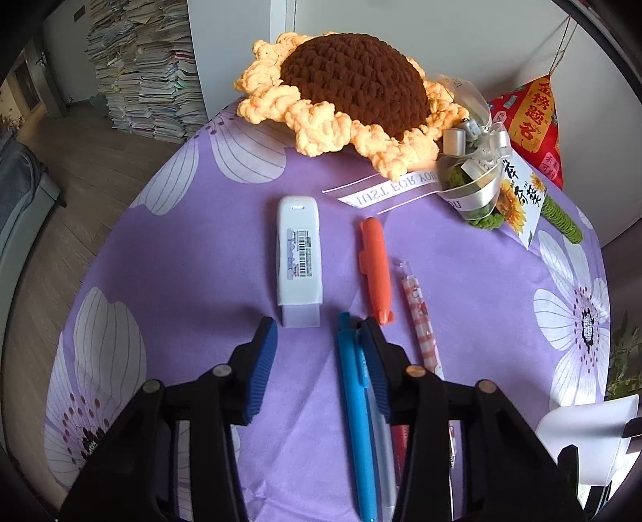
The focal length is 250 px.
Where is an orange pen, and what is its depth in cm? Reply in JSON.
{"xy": [374, 272], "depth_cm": 13.7}
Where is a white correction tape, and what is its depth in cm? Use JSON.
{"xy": [298, 256], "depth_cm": 12.9}
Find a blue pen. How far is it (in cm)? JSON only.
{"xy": [354, 400], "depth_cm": 10.8}
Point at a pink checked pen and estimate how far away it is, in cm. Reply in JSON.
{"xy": [421, 321], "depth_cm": 13.0}
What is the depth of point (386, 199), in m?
0.151
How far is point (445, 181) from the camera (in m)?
0.161
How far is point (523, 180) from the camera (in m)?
0.169
